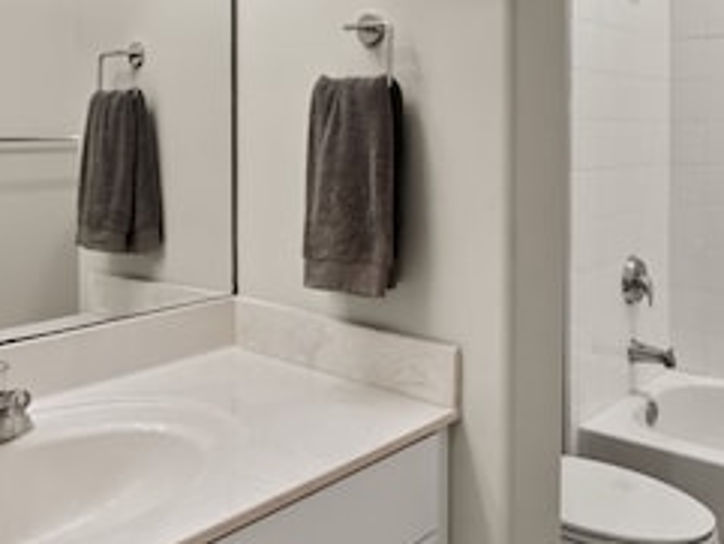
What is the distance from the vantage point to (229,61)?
1617mm

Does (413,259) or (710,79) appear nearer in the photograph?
(413,259)

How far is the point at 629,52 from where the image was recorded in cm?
254

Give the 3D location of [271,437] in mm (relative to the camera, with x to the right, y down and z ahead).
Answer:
(-126, 227, 1237)

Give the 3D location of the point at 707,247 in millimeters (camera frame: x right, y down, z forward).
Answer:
(1215, -97, 2795)

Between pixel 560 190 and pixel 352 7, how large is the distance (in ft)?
1.61

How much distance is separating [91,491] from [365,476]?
418 mm

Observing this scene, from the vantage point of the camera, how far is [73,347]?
1450mm

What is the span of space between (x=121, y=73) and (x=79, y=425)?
2.05 ft

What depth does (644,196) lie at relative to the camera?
270 centimetres

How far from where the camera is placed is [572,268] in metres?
2.37

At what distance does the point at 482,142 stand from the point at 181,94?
651mm

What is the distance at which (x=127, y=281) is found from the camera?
1550 millimetres

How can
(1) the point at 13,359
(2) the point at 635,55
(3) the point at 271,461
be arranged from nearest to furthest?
(3) the point at 271,461
(1) the point at 13,359
(2) the point at 635,55

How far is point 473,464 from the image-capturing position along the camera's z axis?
138 cm

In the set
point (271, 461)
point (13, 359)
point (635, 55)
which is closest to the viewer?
point (271, 461)

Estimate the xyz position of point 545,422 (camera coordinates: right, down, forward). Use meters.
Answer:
(0.32, 0.24, 1.42)

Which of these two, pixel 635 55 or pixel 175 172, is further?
pixel 635 55

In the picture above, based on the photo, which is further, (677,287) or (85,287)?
(677,287)

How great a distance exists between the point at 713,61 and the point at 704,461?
133cm

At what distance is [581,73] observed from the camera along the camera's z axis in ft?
7.64

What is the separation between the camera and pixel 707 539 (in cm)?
181

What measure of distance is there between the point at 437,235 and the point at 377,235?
0.10 m
